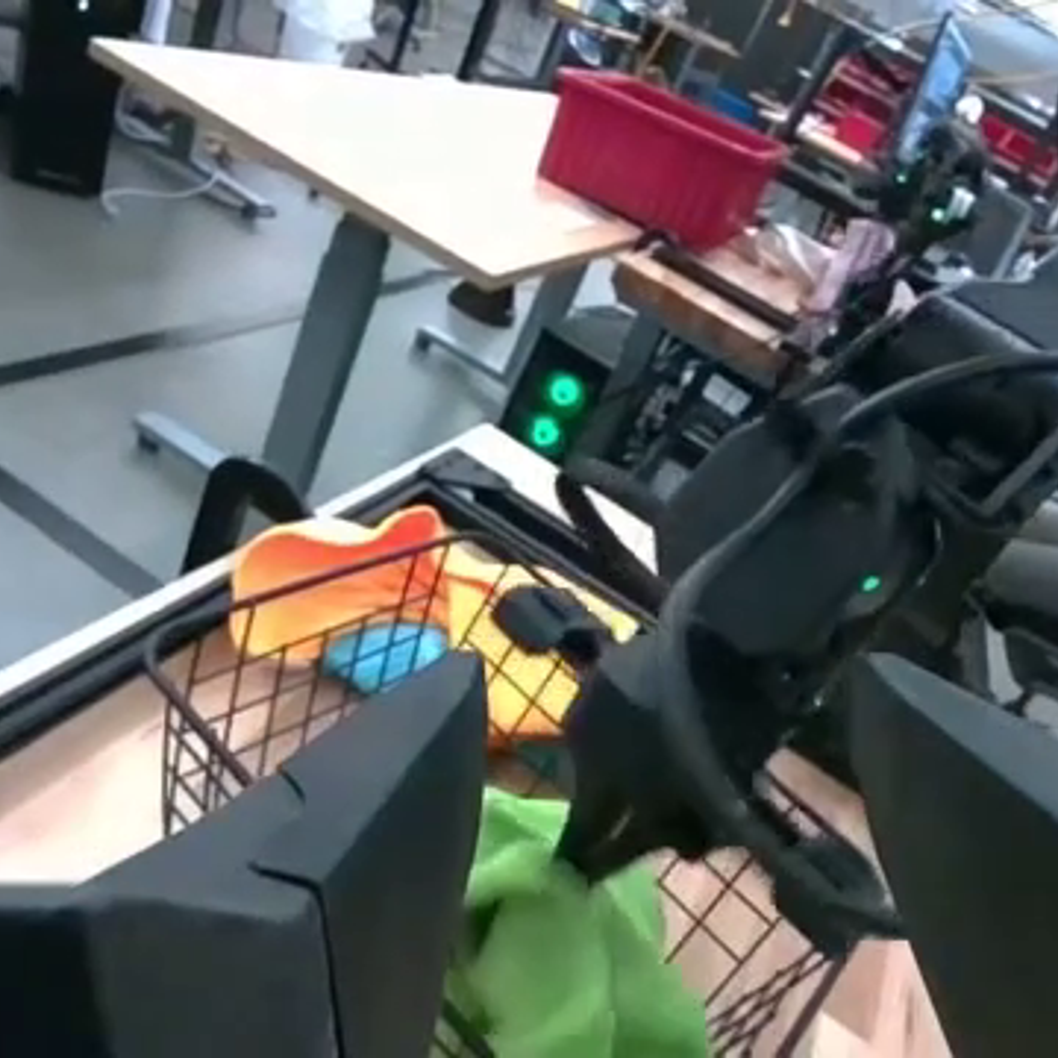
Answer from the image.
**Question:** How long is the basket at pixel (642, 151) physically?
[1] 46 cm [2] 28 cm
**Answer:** [1]

